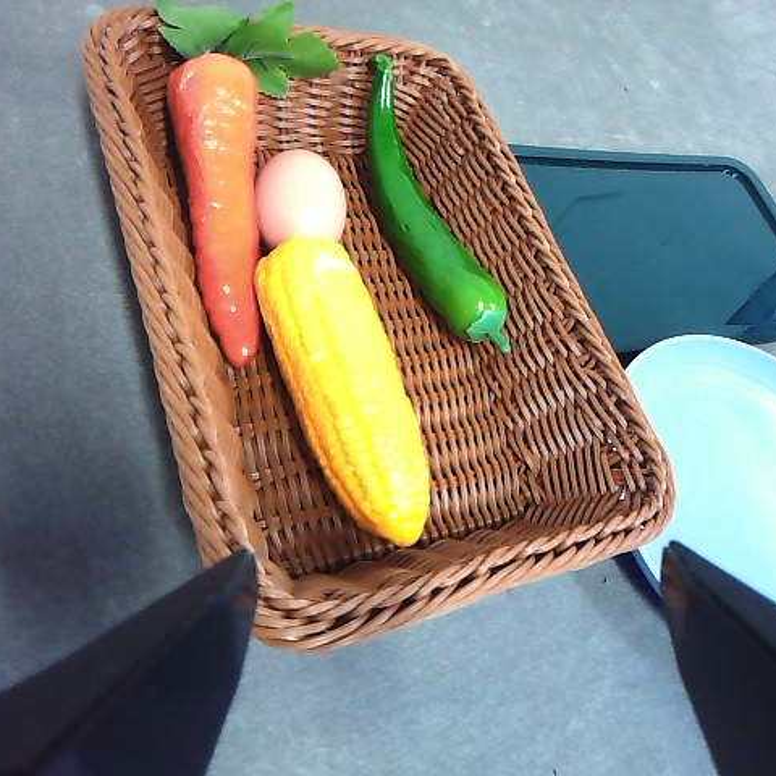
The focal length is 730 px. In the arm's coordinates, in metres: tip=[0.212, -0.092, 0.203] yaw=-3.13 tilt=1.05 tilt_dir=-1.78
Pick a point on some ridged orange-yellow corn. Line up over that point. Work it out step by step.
Ridged orange-yellow corn: pixel (343, 383)
Where the gripper would land: (282, 771)
Gap right in the picture ≈ -0.006 m (measured in the arm's xy plane; from this camera angle, the point appears right of the landing spot)
Gap up in the picture ≈ 0.125 m
Picture right, in the arm's axes = (cos(yaw), sin(yaw)) = (cos(-3.13), sin(-3.13)) = (-1.000, -0.012)
Picture up, in the arm's axes = (-sin(yaw), cos(yaw)) = (0.012, -1.000)
Move = gap right · picture right + gap up · picture up = -0.006 · (-1.000, -0.012) + 0.125 · (0.012, -1.000) = (0.007, -0.125) m
New position = tip + move = (0.212, -0.092) + (0.007, -0.125) = (0.219, -0.217) m
Length of the move = √(0.007² + (-0.125)²) = 0.125 m
Lined up before the move (within 0.02 m)? 0.125 ≥ 0.02, so no
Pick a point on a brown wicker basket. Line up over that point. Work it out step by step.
Brown wicker basket: pixel (577, 438)
Where the gripper would land: (282, 771)
Gap right in the picture ≈ 0.111 m
Gap up in the picture ≈ 0.138 m
Picture right, in the arm's axes = (cos(yaw), sin(yaw)) = (cos(-3.13), sin(-3.13)) = (-1.000, -0.012)
Picture up, in the arm's axes = (-sin(yaw), cos(yaw)) = (0.012, -1.000)
Move = gap right · picture right + gap up · picture up = 0.111 · (-1.000, -0.012) + 0.138 · (0.012, -1.000) = (-0.109, -0.139) m
New position = tip + move = (0.212, -0.092) + (-0.109, -0.139) = (0.103, -0.231) m
Length of the move = √((-0.109)² + (-0.139)²) = 0.177 m
Lined up before the move (within 0.02 m)? 0.177 ≥ 0.02, so no
